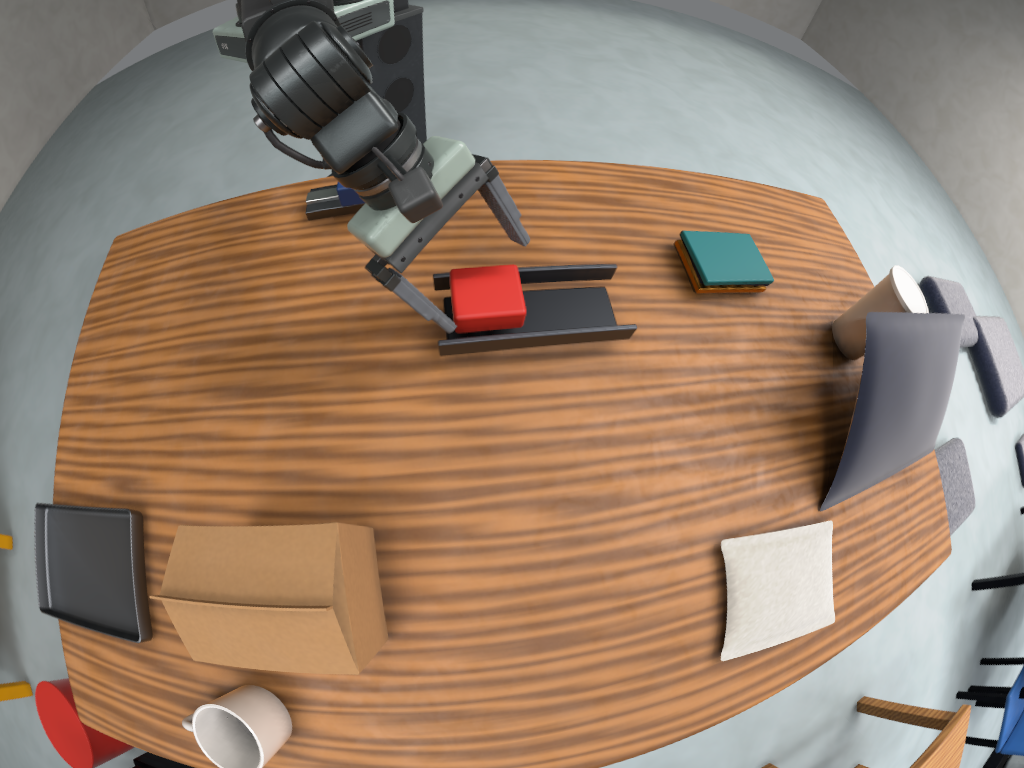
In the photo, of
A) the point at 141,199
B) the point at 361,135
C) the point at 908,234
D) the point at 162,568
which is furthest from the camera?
the point at 908,234

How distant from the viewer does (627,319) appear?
1.805 ft

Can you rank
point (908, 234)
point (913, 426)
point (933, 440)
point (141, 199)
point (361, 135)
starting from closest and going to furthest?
point (361, 135)
point (913, 426)
point (933, 440)
point (141, 199)
point (908, 234)

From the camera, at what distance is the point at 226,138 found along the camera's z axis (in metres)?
1.741

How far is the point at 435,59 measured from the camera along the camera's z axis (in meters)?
2.165

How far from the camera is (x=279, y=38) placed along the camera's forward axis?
178 millimetres

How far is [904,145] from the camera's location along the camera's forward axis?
3.505 m

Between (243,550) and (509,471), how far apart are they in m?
0.292

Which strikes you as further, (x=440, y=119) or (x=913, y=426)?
(x=440, y=119)

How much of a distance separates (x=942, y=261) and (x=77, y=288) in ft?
22.069

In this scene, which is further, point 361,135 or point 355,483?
point 355,483

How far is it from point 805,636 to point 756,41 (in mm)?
7015

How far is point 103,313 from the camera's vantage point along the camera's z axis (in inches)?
18.41

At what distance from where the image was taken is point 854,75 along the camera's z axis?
414.2 cm

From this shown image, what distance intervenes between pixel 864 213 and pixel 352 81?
3.670 meters

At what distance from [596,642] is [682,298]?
1.603 feet

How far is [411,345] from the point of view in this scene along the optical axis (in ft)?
1.649

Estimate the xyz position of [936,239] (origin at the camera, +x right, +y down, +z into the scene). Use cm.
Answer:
(445.2, -151.5, 241.9)

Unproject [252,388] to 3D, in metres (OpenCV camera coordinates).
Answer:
(-0.337, 0.006, 0.458)

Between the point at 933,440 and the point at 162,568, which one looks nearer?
the point at 162,568

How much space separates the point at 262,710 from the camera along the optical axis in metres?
0.278

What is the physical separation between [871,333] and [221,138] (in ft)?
9.818

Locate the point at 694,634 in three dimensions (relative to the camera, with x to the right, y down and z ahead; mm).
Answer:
(223, 306, 401)
